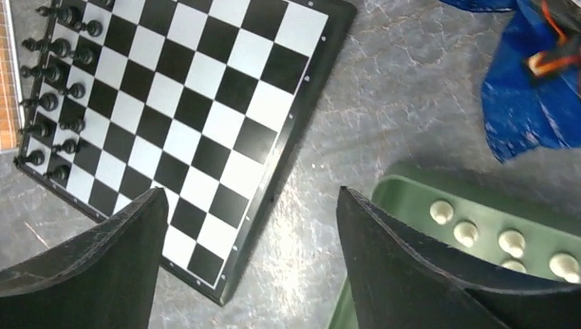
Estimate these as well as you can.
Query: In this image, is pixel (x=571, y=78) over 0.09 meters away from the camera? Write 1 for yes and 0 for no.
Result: 1
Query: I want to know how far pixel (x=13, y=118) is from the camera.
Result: 0.431 meters
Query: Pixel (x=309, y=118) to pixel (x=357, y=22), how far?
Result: 0.082 meters
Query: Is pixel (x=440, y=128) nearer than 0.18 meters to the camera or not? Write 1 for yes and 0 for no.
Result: 0
